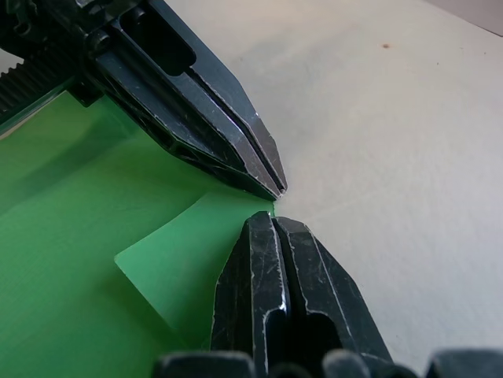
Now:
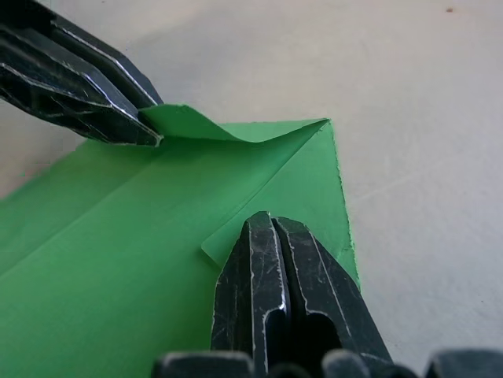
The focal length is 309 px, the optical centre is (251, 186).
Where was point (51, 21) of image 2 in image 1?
moved
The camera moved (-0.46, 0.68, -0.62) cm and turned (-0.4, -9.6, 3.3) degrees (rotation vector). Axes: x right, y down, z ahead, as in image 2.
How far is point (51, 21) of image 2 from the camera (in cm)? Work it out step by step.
In image 1: it moved, so can't triangulate
Estimated depth ~ 10.9 cm
